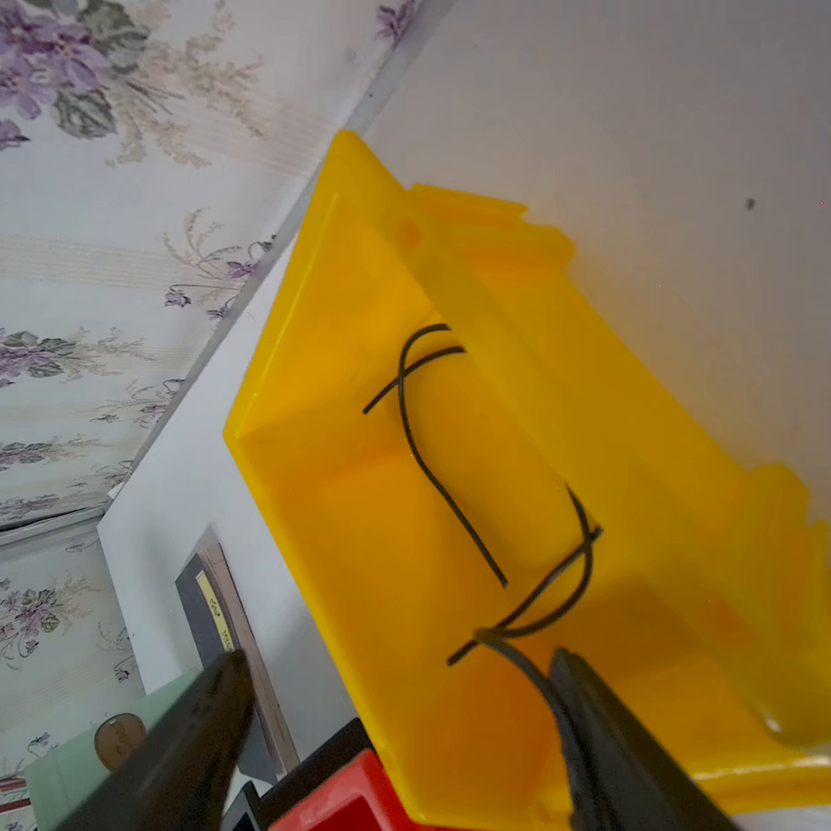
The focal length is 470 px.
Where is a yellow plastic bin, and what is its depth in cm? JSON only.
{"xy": [418, 264], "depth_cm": 10.2}
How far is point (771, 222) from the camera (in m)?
0.119
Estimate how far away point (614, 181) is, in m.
0.143
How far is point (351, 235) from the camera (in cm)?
12.9
